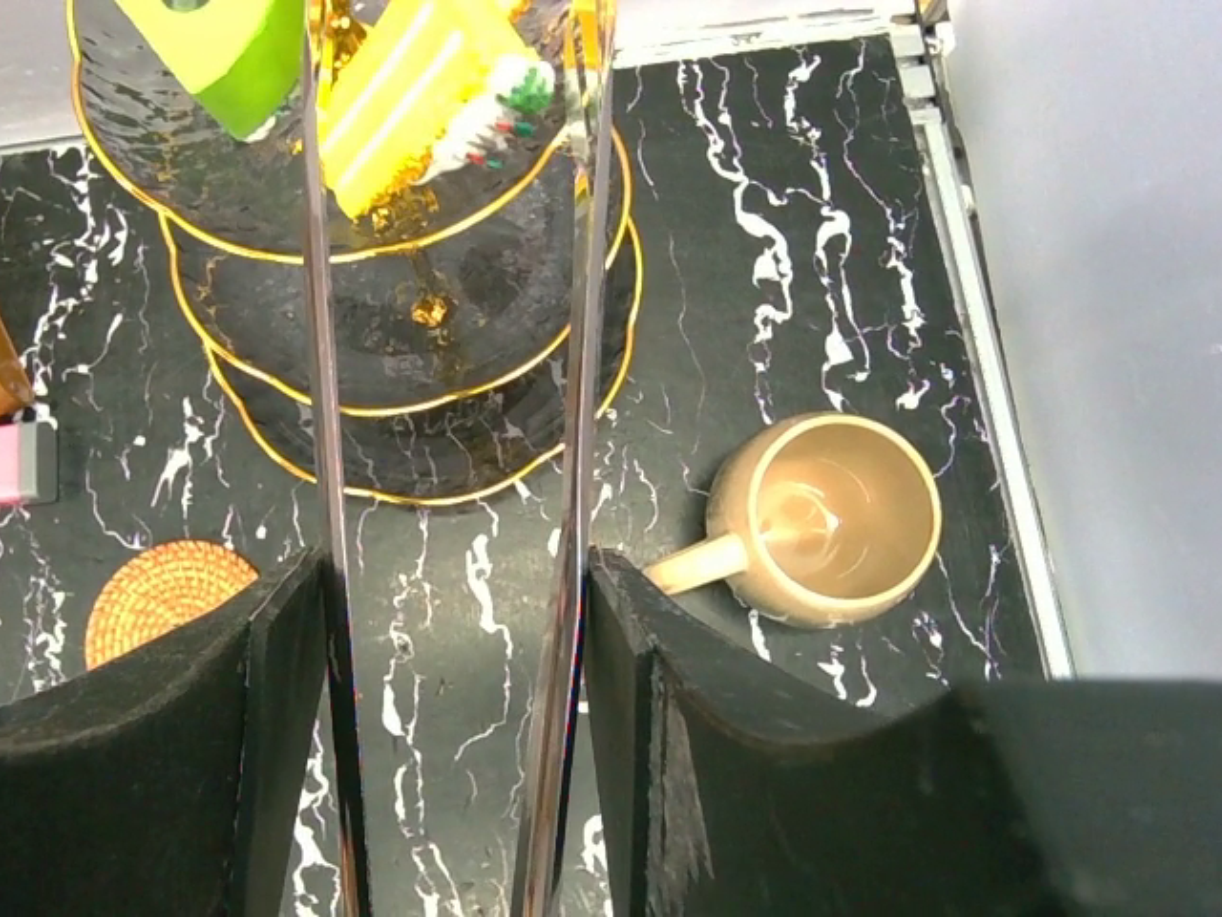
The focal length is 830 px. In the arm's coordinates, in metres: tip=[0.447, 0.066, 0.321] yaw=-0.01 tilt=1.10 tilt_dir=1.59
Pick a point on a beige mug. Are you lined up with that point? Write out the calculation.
Beige mug: at (823, 518)
Going straight down, the gripper lands at: (513, 626)
Offset right in the image: about 0.164 m
Offset up in the image: about 0.053 m
Image right, in the arm's axes = (cos(yaw), sin(yaw)) = (cos(-0.01), sin(-0.01)) = (1.000, -0.010)
Image up, in the arm's axes = (-sin(yaw), cos(yaw)) = (0.010, 1.000)
Move = offset right * image right + offset up * image up = 0.164 * (1.000, -0.010) + 0.053 * (0.010, 1.000) = (0.165, 0.051) m
Target = tip + move = (0.447, 0.066) + (0.165, 0.051) = (0.612, 0.117) m
Distance to move = sqrt(0.165^2 + 0.051^2) = 0.173 m
Lined up (within 0.02 m)? 0.173 >= 0.02, so no
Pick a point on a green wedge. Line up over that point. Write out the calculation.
Green wedge: at (228, 46)
Going straight down, the gripper lands at: (513, 626)
Offset right in the image: about -0.062 m
Offset up in the image: about 0.139 m
Image right, in the arm's axes = (cos(yaw), sin(yaw)) = (cos(-0.01), sin(-0.01)) = (1.000, -0.010)
Image up, in the arm's axes = (-sin(yaw), cos(yaw)) = (0.010, 1.000)
Move = offset right * image right + offset up * image up = -0.062 * (1.000, -0.010) + 0.139 * (0.010, 1.000) = (-0.061, 0.140) m
Target = tip + move = (0.447, 0.066) + (-0.061, 0.140) = (0.386, 0.206) m
Distance to move = sqrt((-0.061)^2 + 0.140^2) = 0.153 m
Lined up before moving (within 0.02 m)? 0.153 >= 0.02, so no
